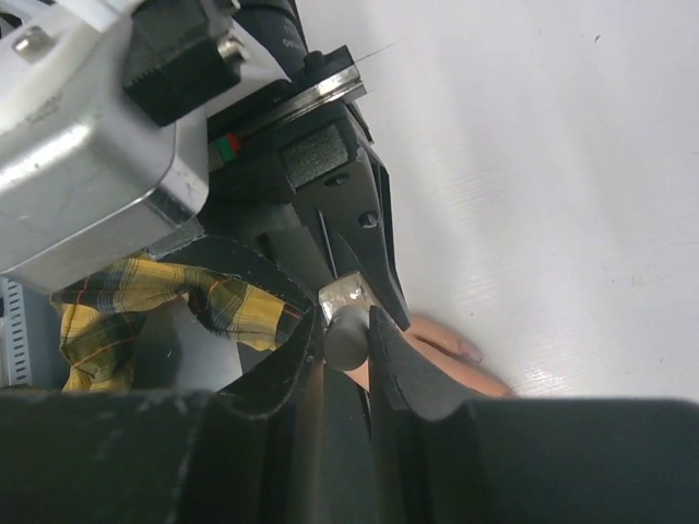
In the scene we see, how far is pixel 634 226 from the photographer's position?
36.6cm

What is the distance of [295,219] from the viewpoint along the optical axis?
0.654 feet

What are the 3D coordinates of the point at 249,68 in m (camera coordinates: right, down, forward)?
(-0.024, -0.048, 0.102)

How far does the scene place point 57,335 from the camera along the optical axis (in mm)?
576

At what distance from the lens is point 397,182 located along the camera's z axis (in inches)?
17.33

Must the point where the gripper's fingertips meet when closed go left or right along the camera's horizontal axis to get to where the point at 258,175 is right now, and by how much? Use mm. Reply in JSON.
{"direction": "left", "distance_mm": 27}

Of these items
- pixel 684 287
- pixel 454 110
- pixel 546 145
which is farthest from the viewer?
pixel 454 110

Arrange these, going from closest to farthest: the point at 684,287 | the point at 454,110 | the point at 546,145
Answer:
1. the point at 684,287
2. the point at 546,145
3. the point at 454,110

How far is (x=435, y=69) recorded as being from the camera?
0.439 m

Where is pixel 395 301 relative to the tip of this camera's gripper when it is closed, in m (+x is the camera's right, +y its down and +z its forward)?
(0.022, -0.002, 0.042)

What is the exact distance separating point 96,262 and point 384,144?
400 mm

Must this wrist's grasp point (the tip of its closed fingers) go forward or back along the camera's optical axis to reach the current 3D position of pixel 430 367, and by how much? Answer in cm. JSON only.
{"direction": "back", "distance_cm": 5.6}

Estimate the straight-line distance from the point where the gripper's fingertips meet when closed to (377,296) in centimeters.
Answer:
3.9

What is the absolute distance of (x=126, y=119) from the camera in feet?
0.205

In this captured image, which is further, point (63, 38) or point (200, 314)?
point (200, 314)

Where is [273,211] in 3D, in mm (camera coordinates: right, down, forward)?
(-32, -24, 179)

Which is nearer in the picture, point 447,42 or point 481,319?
point 481,319

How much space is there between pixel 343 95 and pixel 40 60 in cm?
7.1

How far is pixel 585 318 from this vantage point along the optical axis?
37.1cm

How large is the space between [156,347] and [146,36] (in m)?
0.517

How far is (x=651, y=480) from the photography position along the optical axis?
0.030 meters

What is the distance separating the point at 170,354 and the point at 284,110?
1.526ft

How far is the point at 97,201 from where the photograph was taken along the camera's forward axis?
0.068m

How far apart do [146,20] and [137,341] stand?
53.8 centimetres

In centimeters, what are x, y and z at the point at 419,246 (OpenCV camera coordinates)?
(6.9, -2.1, 42.5)

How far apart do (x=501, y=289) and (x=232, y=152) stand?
33.3 cm
